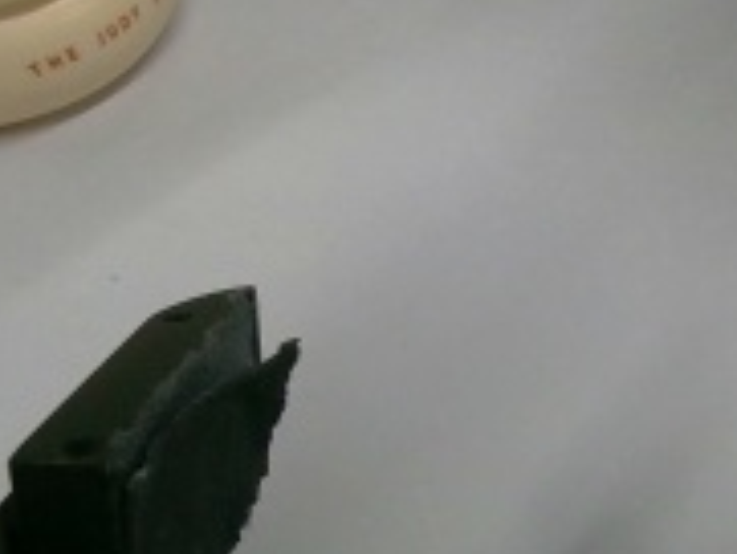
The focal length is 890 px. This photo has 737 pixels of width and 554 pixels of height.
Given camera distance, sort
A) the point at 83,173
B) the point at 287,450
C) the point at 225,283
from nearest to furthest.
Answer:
the point at 287,450, the point at 225,283, the point at 83,173

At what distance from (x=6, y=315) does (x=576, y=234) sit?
0.428 ft

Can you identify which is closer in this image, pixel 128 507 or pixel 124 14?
pixel 128 507

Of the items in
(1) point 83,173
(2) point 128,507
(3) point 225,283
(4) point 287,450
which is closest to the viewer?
(2) point 128,507

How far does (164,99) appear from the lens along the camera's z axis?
0.244m

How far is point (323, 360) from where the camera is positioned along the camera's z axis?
194 millimetres

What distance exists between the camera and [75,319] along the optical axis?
204 mm

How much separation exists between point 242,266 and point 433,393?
2.17 inches

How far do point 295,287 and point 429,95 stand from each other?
7.1 centimetres

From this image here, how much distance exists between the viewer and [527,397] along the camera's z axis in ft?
0.611

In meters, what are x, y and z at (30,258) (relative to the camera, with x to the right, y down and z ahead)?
(-0.076, -0.004, 0.214)

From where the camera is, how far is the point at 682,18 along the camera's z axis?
259 mm

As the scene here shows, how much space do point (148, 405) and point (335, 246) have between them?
138 millimetres

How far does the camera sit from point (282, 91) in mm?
245

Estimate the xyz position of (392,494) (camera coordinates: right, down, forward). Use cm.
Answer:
(0.5, 4.3, 17.5)

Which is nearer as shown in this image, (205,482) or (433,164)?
(205,482)

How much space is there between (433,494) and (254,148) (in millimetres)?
104

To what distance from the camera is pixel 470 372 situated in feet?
0.625

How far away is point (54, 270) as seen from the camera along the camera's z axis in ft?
0.696

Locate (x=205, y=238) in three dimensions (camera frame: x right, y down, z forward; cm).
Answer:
(-3.7, -0.9, 21.5)

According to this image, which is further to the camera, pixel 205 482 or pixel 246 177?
pixel 246 177

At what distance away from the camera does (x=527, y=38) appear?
255 millimetres

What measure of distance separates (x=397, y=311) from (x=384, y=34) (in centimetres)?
9.6
